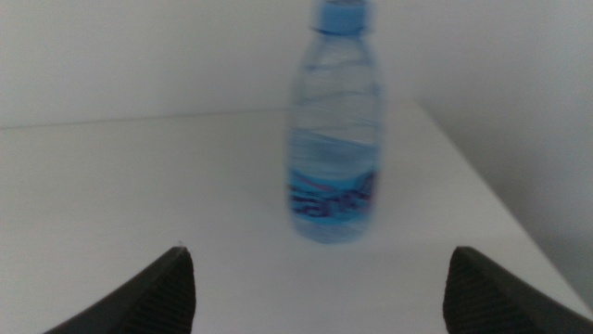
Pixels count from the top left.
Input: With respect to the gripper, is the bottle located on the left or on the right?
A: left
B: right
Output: B: right
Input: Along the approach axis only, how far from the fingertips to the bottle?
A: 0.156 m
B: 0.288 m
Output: A: 0.156 m
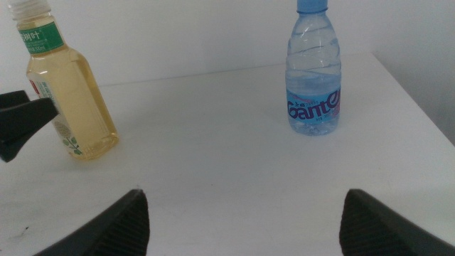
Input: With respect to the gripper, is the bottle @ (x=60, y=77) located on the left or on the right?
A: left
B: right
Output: A: left
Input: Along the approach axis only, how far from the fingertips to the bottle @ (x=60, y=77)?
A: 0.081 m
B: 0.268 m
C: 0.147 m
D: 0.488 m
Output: B: 0.268 m
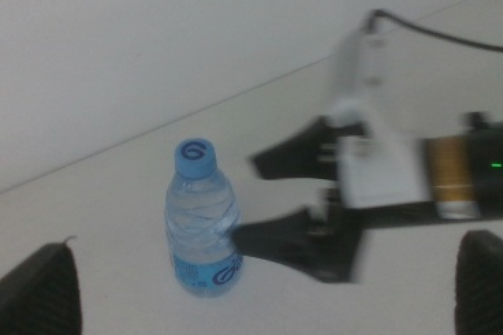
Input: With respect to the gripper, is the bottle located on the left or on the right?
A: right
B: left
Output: B: left
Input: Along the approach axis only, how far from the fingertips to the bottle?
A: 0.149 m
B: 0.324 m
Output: B: 0.324 m
